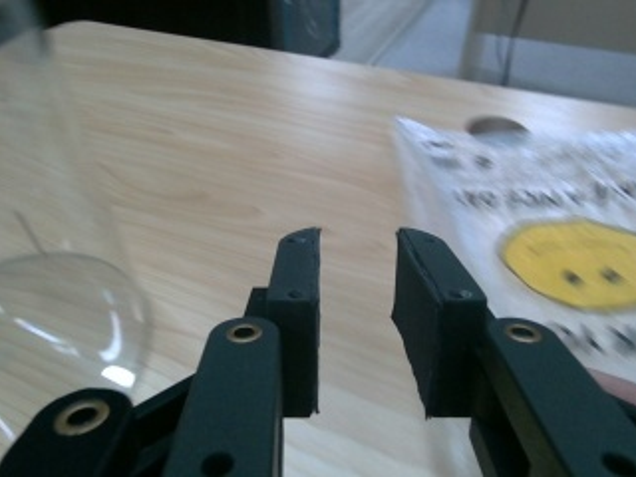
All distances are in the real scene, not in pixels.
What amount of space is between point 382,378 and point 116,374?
0.125 meters

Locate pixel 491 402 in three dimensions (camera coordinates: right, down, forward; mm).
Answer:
(28, 27, 70)

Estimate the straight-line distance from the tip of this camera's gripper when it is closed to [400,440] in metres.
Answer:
0.105

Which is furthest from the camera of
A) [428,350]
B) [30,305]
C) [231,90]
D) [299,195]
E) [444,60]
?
[444,60]

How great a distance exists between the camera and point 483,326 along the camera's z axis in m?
0.073

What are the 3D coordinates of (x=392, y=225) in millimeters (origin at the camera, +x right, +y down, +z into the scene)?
(47, -8, 272)

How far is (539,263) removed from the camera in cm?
24.7

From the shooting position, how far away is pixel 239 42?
1.349 metres

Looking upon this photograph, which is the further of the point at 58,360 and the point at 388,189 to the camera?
the point at 388,189

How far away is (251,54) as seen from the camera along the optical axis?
472 millimetres

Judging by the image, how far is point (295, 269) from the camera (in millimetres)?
86

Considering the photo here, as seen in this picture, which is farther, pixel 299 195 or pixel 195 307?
pixel 299 195

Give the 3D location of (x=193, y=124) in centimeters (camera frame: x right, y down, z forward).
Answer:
(-10.5, -9.7, 36.7)

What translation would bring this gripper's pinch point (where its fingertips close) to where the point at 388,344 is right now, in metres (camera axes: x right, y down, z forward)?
(0.025, 0.046, 0.099)

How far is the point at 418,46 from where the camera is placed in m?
2.152

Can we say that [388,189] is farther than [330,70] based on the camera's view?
No

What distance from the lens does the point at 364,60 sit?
203.6 cm

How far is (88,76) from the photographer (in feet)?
1.445

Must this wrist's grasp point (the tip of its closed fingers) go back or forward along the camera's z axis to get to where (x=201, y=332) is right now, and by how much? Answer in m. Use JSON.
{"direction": "forward", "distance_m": 0.107}

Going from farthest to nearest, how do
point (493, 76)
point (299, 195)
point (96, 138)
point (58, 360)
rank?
point (493, 76), point (96, 138), point (299, 195), point (58, 360)

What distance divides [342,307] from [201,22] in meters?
1.352

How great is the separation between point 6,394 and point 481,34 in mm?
1641

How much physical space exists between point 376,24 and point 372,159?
235.4 cm

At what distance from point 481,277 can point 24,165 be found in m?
0.336

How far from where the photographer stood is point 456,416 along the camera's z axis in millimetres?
79

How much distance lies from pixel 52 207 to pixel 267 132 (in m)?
0.166

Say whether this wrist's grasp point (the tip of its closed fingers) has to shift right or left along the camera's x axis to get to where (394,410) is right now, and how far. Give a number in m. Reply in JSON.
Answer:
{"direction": "right", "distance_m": 0.023}
